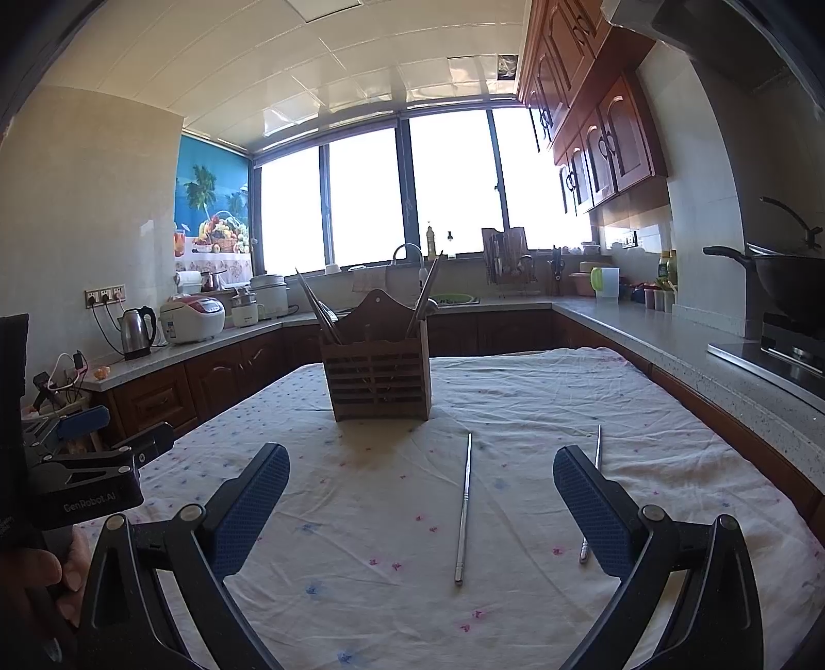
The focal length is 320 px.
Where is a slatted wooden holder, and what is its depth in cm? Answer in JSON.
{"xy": [379, 375], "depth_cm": 43.4}
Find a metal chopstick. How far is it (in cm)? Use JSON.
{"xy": [462, 529], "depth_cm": 22.1}
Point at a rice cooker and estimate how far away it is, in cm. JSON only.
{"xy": [187, 317], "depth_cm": 112.9}
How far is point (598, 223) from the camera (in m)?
1.786
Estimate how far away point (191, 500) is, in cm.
24.9
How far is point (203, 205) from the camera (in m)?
1.688
